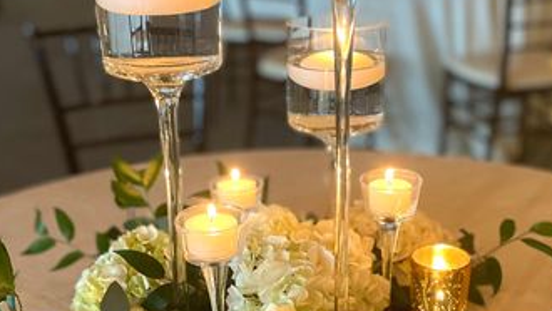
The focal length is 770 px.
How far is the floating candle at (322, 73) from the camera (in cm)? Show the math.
Endpoints: (287, 70), (385, 70)
Actual size: about 11.4 cm
Size in the image = 385 - 287 = 98 px
Depth = focal length * actual size / size in the image = 770 * 11.4 / 98 = 89.6 cm
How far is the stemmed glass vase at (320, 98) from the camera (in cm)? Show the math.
Endpoints: (331, 27), (331, 156)
Actual size: about 15.3 cm
Size in the image = 156 - 27 = 129 px
Depth = focal length * actual size / size in the image = 770 * 15.3 / 129 = 91.3 cm
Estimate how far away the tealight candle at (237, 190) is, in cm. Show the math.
Endpoints: (211, 190), (263, 189)
Actual size: about 6.2 cm
Size in the image = sqrt((263 - 211)^2 + (190 - 189)^2) = 52 px
Depth = focal length * actual size / size in the image = 770 * 6.2 / 52 = 91.8 cm
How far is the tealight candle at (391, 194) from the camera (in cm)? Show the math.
Endpoints: (360, 183), (422, 183)
Actual size: about 6.6 cm
Size in the image = 422 - 360 = 62 px
Depth = focal length * actual size / size in the image = 770 * 6.6 / 62 = 82.0 cm
